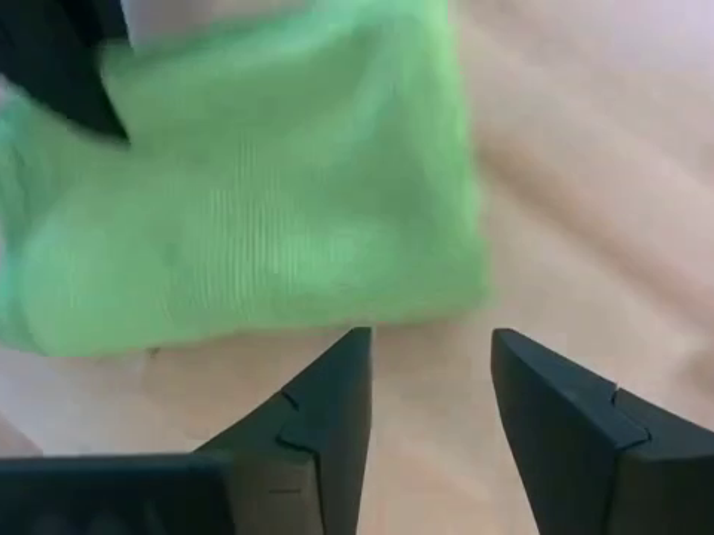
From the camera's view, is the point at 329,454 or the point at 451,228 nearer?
the point at 329,454

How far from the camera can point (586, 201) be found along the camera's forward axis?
15.2 cm

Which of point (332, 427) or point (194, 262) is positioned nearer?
point (332, 427)

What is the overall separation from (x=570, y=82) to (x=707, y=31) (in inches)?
1.77

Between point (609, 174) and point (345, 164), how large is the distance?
0.280ft

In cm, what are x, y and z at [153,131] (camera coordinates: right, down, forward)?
(-6.5, -4.4, 16.1)

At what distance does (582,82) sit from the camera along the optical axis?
0.152m

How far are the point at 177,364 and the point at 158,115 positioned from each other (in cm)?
8.7

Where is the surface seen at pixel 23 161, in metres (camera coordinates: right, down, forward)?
(-0.110, -0.035, 0.168)

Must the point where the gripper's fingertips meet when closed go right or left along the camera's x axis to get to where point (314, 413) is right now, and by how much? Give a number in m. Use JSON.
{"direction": "left", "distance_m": 0.025}

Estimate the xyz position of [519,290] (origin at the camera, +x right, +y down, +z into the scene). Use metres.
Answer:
(0.054, 0.008, 0.157)

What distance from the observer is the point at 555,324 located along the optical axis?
6.09 inches

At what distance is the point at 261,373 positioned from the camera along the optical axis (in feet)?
0.573

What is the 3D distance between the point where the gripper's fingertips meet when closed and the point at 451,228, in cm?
4.9

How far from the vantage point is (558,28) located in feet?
0.502

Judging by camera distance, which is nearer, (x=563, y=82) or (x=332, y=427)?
(x=332, y=427)

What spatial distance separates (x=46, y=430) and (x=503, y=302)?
176 mm

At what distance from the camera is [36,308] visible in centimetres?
16.1

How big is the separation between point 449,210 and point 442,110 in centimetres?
3.0

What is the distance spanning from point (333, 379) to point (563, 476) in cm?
3.9

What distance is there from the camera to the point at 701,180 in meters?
0.145

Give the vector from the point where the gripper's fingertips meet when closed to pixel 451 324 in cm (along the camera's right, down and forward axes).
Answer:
(1.2, 0.1, 5.4)

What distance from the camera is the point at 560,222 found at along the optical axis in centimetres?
15.4

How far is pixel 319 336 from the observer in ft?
0.559

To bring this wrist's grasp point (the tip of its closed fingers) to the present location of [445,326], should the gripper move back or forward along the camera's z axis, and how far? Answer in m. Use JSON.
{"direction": "forward", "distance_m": 0.054}
